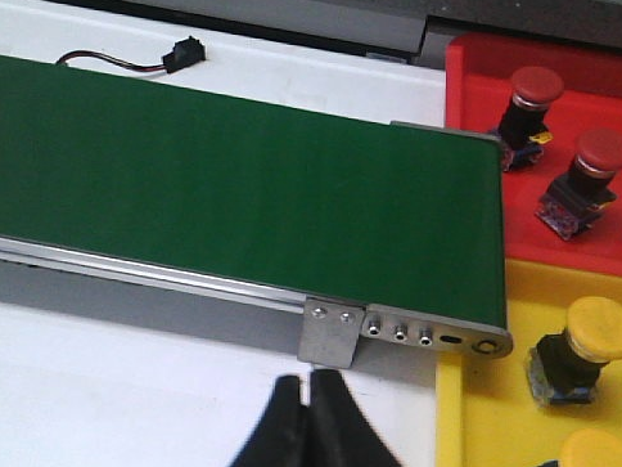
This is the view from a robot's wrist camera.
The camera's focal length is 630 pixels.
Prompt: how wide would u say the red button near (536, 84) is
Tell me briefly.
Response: In reality, the red button near (536, 84) is 3.6 cm wide.

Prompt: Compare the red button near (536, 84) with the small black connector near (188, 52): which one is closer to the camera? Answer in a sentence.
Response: When the red button near (536, 84) and the small black connector near (188, 52) are compared by distance to the camera, the closer is the red button.

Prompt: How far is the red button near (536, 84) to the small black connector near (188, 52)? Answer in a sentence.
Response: The Euclidean distance from the red button near (536, 84) to the small black connector near (188, 52) measures 29.2 cm.

